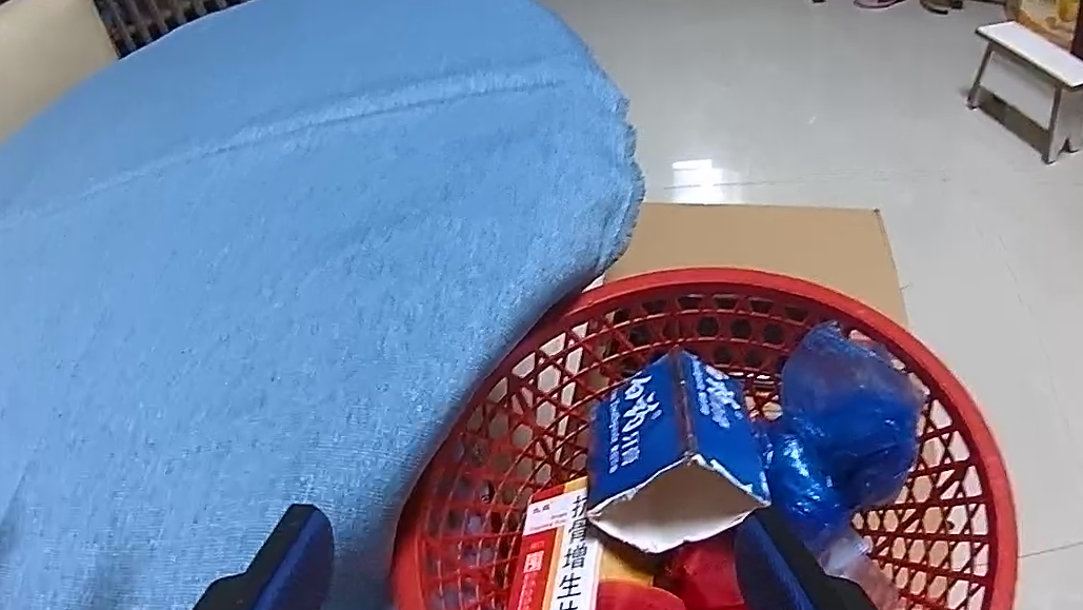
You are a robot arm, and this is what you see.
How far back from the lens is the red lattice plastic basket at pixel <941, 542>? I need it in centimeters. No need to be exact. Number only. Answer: 22
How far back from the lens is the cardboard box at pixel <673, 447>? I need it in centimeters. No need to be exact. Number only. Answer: 24
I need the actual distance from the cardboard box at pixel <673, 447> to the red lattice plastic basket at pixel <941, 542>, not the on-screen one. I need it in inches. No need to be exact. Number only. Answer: 5
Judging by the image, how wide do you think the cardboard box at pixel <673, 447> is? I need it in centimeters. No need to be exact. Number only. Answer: 7
